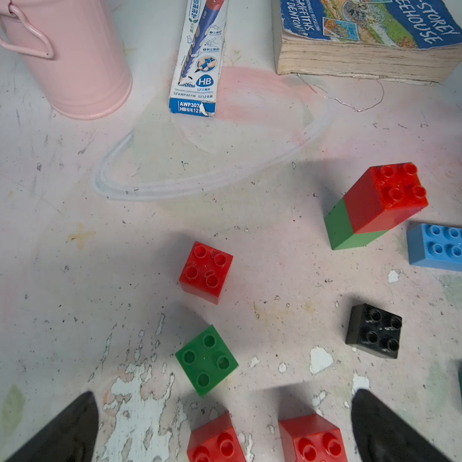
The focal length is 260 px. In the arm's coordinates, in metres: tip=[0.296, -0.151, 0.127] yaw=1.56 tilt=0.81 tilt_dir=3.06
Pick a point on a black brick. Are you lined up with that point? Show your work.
Black brick: at (373, 330)
Spot straight below the gripper: (215, 371)
Offset right in the image ≈ 0.124 m
Offset up in the image ≈ 0.025 m
Image right, in the arm's axes = (cos(yaw), sin(yaw)) = (cos(1.56), sin(1.56)) = (0.011, 1.000)
Image up, in the arm's axes = (-sin(yaw), cos(yaw)) = (-1.000, 0.011)
Move = offset right × image right + offset up × image up = 0.124 × (0.011, 1.000) + 0.025 × (-1.000, 0.011) = (-0.024, 0.124) m
New position = tip + move = (0.296, -0.151) + (-0.024, 0.124) = (0.272, -0.027) m
Length of the move = √((-0.024)² + 0.124²) = 0.126 m
Lined up (within 0.02 m)? 0.126 ≥ 0.02, so no
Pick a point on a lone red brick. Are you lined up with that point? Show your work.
Lone red brick: at (206, 272)
Spot straight below the gripper: (215, 371)
Offset right in the image ≈ -0.008 m
Offset up in the image ≈ 0.062 m
Image right, in the arm's axes = (cos(yaw), sin(yaw)) = (cos(1.56), sin(1.56)) = (0.011, 1.000)
Image up, in the arm's axes = (-sin(yaw), cos(yaw)) = (-1.000, 0.011)
Move = offset right × image right + offset up × image up = -0.008 × (0.011, 1.000) + 0.062 × (-1.000, 0.011) = (-0.062, -0.007) m
New position = tip + move = (0.296, -0.151) + (-0.062, -0.007) = (0.234, -0.158) m
Length of the move = √((-0.062)² + (-0.007)²) = 0.062 m
Lined up (within 0.02 m)? 0.062 ≥ 0.02, so no
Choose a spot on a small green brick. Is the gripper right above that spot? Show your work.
Small green brick: at (206, 360)
Spot straight below the gripper: (215, 371)
Offset right in the image ≈ -0.007 m
Offset up in the image ≈ 0.006 m
Image right, in the arm's axes = (cos(yaw), sin(yaw)) = (cos(1.56), sin(1.56)) = (0.011, 1.000)
Image up, in the arm's axes = (-sin(yaw), cos(yaw)) = (-1.000, 0.011)
Move = offset right × image right + offset up × image up = -0.007 × (0.011, 1.000) + 0.006 × (-1.000, 0.011) = (-0.006, -0.007) m
New position = tip + move = (0.296, -0.151) + (-0.006, -0.007) = (0.290, -0.158) m
Length of the move = √((-0.006)² + (-0.007)²) = 0.009 m
Lined up (within 0.02 m)? 0.009 < 0.02, so yes
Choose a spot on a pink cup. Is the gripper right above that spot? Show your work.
Pink cup: at (71, 60)
Spot straight below the gripper: (215, 371)
Offset right in the image ≈ -0.126 m
Offset up in the image ≈ 0.231 m
Image right, in the arm's axes = (cos(yaw), sin(yaw)) = (cos(1.56), sin(1.56)) = (0.011, 1.000)
Image up, in the arm's axes = (-sin(yaw), cos(yaw)) = (-1.000, 0.011)
Move = offset right × image right + offset up × image up = -0.126 × (0.011, 1.000) + 0.231 × (-1.000, 0.011) = (-0.232, -0.123) m
New position = tip + move = (0.296, -0.151) + (-0.232, -0.123) = (0.064, -0.274) m
Length of the move = √((-0.232)² + (-0.123)²) = 0.263 m
Lined up (within 0.02 m)? 0.263 ≥ 0.02, so no
